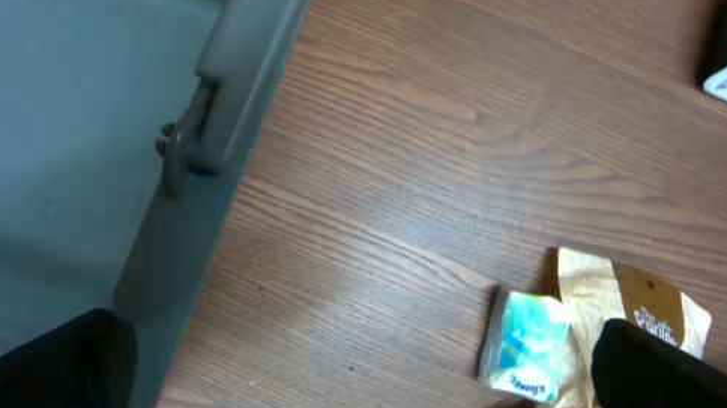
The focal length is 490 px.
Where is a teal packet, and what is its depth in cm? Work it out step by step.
Pixel: (523, 354)
Edges: (515, 393), (537, 296)
Apparent span = √((537 - 515)² + (393 - 296)²) = 99 px
True span ≈ 7.1 cm
Depth = focal length × true span / apparent span = 490 × 7.1 / 99 = 35.1 cm
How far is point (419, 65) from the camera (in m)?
0.405
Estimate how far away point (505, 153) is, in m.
0.403
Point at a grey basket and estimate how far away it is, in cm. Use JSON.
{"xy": [92, 15], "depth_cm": 35.0}
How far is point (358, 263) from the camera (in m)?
0.377
